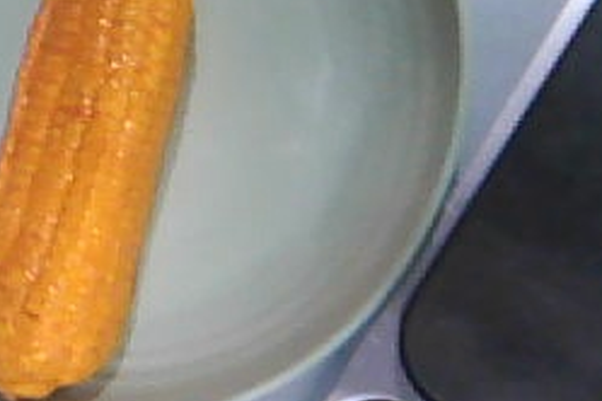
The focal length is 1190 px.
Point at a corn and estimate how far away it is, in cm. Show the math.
Location: (56, 237)
Endpoints: (2, 134), (160, 170)
Apparent size = sqrt((160 - 2)^2 + (170 - 134)^2) = 162 px
True size: about 4.2 cm
Distance = focal length * true size / apparent size = 1190 * 4.2 / 162 = 30.9 cm
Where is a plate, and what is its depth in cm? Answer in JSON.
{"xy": [315, 141], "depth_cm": 34.0}
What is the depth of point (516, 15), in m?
0.342
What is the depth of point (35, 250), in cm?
30.6
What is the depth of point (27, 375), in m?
0.308
